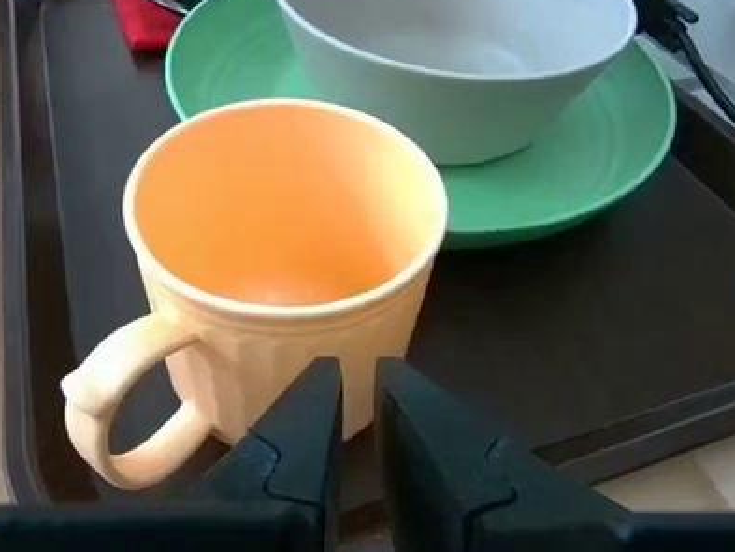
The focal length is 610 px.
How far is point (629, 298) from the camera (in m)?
0.26
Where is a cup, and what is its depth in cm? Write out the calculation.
Location: (287, 195)
Opposite edges: (212, 432), (319, 103)
Size in the image = √((319 - 212)² + (432 - 103)²) = 346 px
Physical size ≈ 10.9 cm
Depth = focal length · physical size / size in the image = 610 · 10.9 / 346 = 19.2 cm
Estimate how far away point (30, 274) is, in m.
0.24
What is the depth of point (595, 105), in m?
0.32
